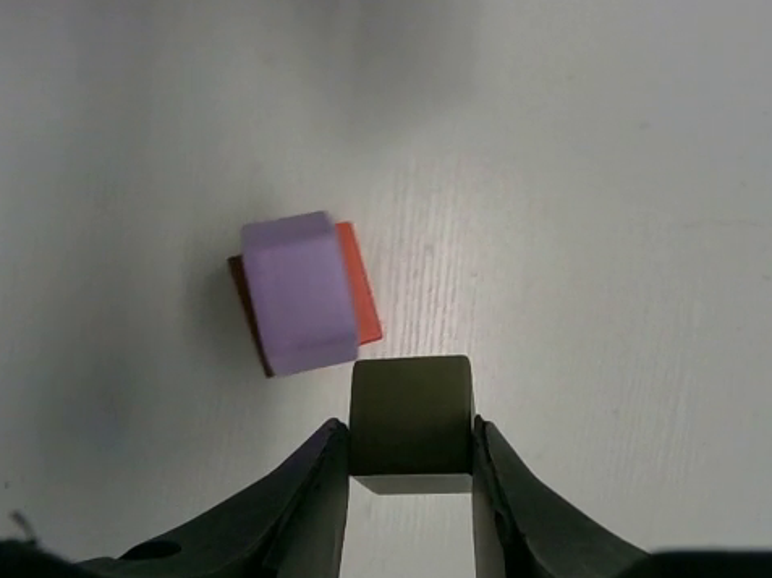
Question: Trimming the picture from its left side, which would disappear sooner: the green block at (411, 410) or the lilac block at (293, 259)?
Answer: The lilac block

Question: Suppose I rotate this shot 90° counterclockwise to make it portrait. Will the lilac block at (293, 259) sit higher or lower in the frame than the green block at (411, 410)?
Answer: Lower

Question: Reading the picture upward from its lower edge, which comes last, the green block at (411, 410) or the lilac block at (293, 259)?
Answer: The lilac block

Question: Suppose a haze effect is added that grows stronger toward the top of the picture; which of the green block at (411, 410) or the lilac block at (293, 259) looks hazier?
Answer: The lilac block

